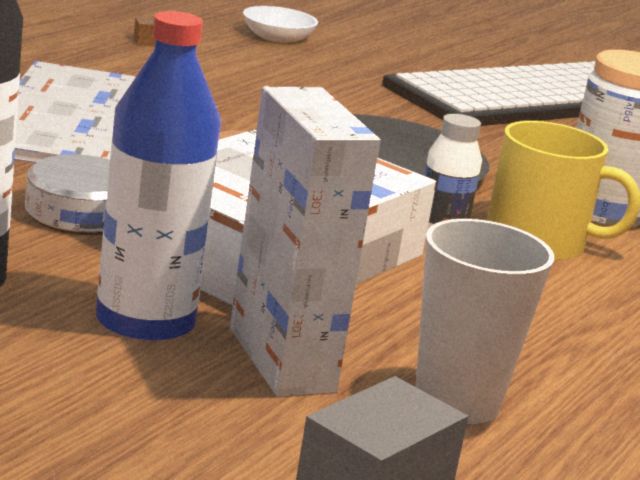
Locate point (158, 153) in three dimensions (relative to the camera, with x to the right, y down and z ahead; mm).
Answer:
(-101, -54, 908)

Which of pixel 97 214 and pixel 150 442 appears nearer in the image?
pixel 150 442

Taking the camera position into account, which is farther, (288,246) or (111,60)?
(111,60)

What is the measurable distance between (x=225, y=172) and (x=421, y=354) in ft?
0.793

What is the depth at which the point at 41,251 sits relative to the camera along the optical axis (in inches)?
41.77

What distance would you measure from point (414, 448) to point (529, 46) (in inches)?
43.59

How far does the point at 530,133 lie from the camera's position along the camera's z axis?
1.226 m

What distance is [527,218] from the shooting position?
1.176 metres

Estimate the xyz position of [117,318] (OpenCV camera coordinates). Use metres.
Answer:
(-0.133, 0.052, 0.959)

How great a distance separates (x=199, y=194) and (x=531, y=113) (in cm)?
65.9

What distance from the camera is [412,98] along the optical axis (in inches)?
59.62

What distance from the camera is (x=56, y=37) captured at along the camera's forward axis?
1547 mm

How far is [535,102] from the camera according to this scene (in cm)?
152.5

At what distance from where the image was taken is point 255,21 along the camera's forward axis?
5.343ft

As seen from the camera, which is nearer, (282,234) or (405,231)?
(282,234)

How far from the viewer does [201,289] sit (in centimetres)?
103.9

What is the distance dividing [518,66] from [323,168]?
83.2 cm
